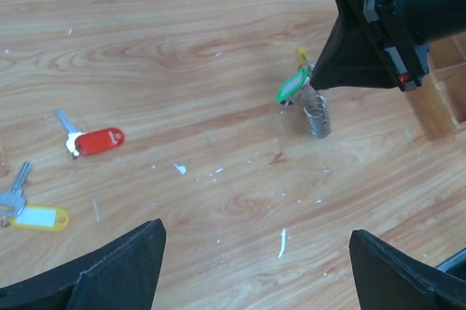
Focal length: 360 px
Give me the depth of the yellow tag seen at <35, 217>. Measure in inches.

Depth: 12.8 in.

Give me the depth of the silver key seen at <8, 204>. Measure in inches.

Depth: 12.6 in.

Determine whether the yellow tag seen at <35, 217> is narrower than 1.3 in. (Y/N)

Y

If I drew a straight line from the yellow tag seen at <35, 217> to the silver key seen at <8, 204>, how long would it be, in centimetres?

Looks like 2.5 cm.

